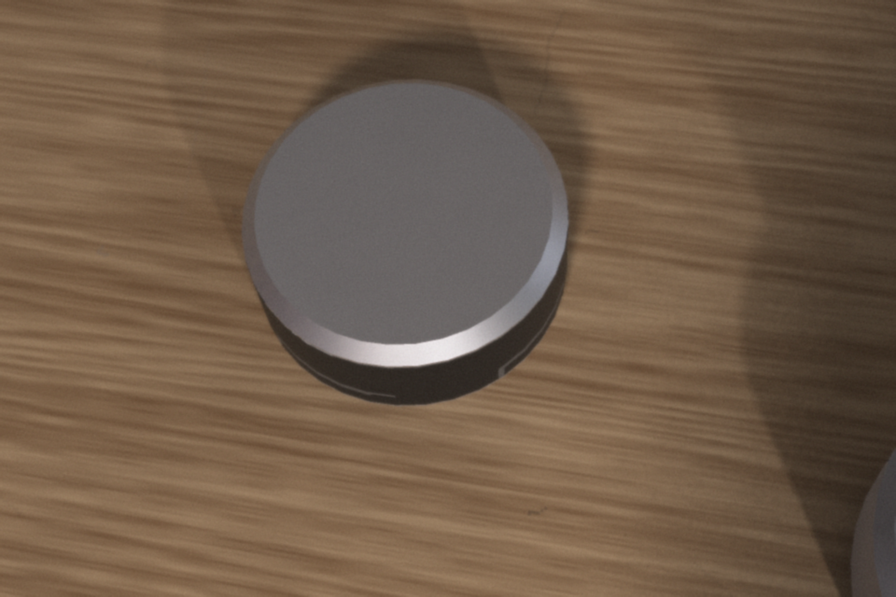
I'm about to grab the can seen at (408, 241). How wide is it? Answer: 8.3 centimeters
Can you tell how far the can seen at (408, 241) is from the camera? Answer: 37.3 centimeters
